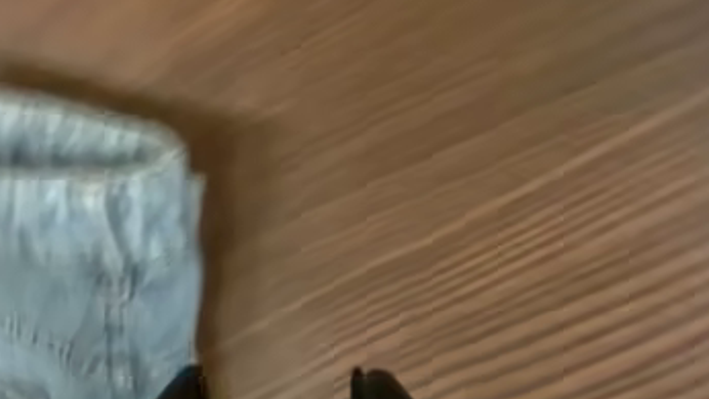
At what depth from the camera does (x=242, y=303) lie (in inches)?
11.61

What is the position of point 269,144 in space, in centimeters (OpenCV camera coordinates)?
(-3.7, -2.4, 28.6)

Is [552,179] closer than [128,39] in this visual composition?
Yes

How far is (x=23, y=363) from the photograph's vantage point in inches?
11.05

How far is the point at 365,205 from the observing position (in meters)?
0.283

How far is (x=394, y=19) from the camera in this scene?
273 mm

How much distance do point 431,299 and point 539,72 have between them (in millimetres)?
102

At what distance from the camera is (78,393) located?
11.08 inches

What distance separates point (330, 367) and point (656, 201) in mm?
147

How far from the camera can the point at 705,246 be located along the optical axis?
264 mm

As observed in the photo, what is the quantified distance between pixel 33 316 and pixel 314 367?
122mm

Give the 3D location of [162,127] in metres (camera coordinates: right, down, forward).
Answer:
(-0.087, -0.032, 0.293)

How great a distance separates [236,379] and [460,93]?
6.23 inches

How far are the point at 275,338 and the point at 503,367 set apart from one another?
9.6 cm

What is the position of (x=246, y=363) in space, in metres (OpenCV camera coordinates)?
(-0.048, 0.072, 0.297)

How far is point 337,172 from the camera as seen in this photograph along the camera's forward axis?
0.929ft

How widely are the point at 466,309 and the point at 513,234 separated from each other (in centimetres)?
3.7

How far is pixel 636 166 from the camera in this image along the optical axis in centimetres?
26.5

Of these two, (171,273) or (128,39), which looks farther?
(128,39)

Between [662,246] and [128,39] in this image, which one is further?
[128,39]

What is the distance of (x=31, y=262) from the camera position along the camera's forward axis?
26.6cm
